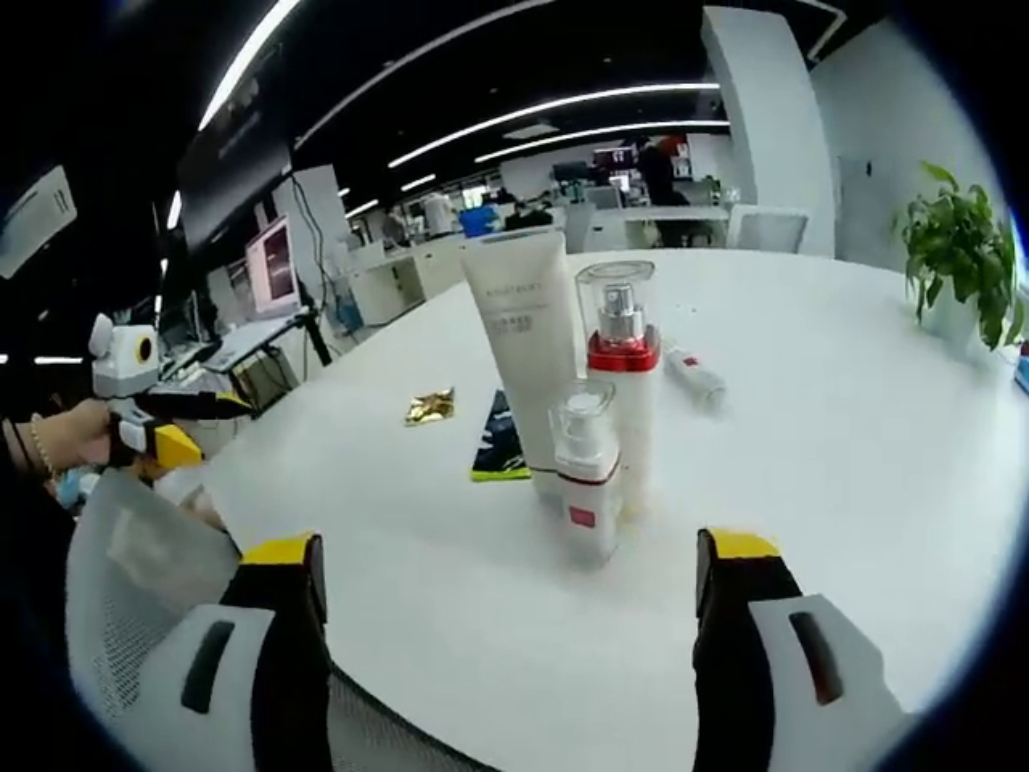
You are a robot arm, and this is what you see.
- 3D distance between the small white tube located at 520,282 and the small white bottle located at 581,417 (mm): 81
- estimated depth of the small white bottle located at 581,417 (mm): 146
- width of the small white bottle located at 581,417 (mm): 29
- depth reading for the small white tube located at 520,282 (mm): 178
